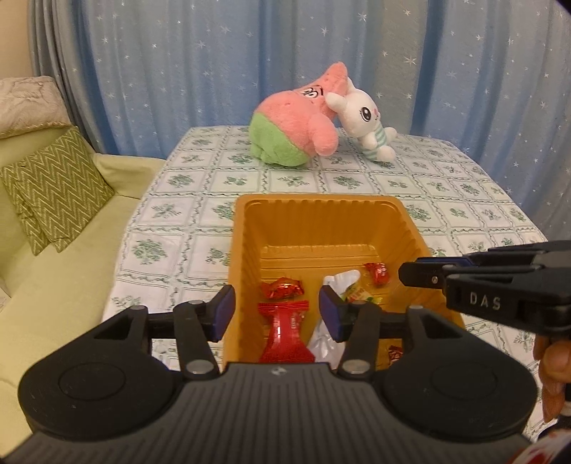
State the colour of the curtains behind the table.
Greyish blue
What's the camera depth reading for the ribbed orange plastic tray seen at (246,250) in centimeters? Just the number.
27.7
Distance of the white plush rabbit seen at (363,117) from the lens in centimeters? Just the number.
46.6
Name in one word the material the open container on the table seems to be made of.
Plastic
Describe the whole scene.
A black gripper reaches over a table covered with a patterned cloth, where an open container holds a few small red and white items. Two plush toys sit at the far side of the table in front of curtains. A sofa with cushions is on the left, and part of a hand shows at the right edge.
